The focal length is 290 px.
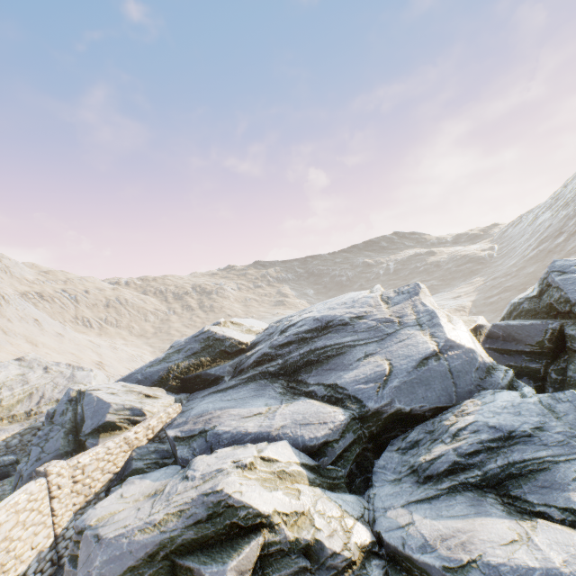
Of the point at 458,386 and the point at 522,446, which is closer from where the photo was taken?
the point at 522,446

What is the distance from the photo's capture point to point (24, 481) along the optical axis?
1227 centimetres

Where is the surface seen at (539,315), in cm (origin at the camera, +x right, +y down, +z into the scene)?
(1217, 133, 1393)

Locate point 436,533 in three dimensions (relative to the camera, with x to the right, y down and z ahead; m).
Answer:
(3.30, 5.43, 6.38)

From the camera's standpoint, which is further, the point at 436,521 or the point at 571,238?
the point at 571,238

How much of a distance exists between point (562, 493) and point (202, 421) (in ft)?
37.9

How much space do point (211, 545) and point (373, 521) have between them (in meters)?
4.19

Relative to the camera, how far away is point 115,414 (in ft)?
46.2

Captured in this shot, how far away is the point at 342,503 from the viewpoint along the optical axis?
314 inches

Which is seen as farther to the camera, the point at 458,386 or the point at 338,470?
the point at 458,386

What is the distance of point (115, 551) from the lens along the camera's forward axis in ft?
20.4

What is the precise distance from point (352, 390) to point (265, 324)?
771 inches

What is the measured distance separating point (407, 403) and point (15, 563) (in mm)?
13026

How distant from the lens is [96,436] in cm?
1324

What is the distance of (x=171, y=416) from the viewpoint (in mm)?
14977

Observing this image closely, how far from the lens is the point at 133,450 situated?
12875mm

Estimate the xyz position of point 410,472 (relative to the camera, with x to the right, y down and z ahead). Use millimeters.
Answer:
(3669, 5497, 8602)

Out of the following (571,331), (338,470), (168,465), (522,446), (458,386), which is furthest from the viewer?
(168,465)

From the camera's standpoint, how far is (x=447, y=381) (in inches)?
415

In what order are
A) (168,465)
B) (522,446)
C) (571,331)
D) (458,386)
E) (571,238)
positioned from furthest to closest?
1. (571,238)
2. (168,465)
3. (571,331)
4. (458,386)
5. (522,446)

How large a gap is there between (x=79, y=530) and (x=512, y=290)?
83073 mm

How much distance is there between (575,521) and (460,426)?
3155mm

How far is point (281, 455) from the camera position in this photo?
8656 mm
